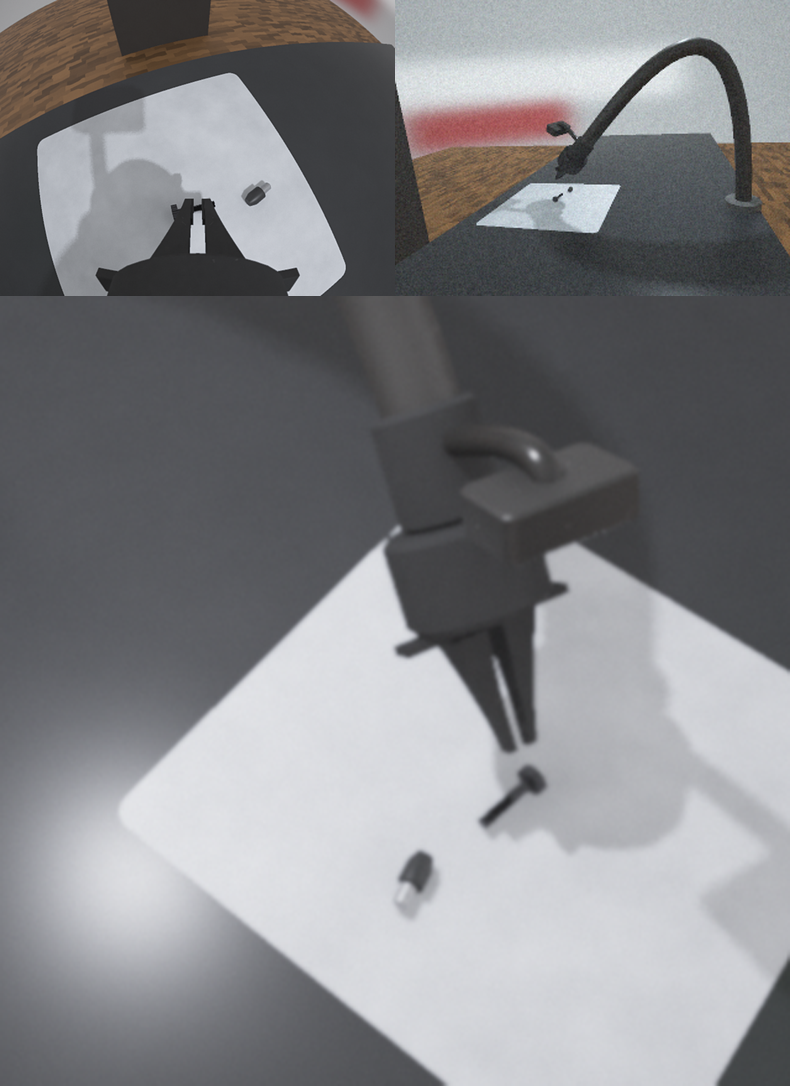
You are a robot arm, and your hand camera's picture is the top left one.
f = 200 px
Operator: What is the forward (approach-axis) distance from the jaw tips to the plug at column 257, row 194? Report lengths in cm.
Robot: 5.2 centimetres
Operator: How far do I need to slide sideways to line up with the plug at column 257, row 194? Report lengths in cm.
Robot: right: 6.6 centimetres
